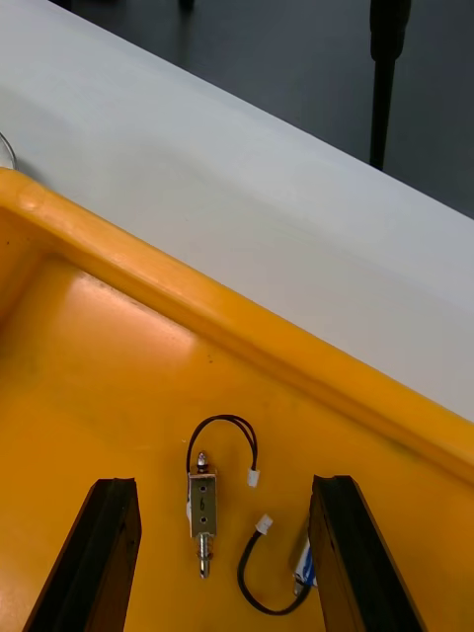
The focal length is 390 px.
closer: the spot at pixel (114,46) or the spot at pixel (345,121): the spot at pixel (114,46)
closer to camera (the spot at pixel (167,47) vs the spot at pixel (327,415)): the spot at pixel (327,415)
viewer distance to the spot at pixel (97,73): 24 centimeters
